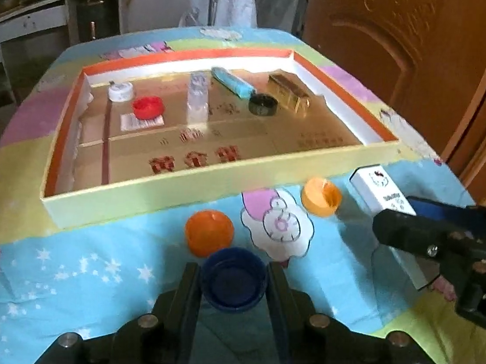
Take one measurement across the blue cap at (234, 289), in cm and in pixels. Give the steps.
Physical span ~ 3.0 cm
Endpoints: (231, 247), (237, 313)
Span in the image = sqrt((237 - 231)**2 + (313 - 247)**2) = 66 px
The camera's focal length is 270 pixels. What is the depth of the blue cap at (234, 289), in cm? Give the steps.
Depth = focal length * physical span / span in the image = 270 * 3.0 / 66 = 12.3 cm
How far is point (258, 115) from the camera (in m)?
0.263
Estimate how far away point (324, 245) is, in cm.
17.4
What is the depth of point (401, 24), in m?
0.490
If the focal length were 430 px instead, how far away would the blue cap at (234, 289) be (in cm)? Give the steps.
Depth = focal length * physical span / span in the image = 430 * 3.0 / 66 = 19.5 cm
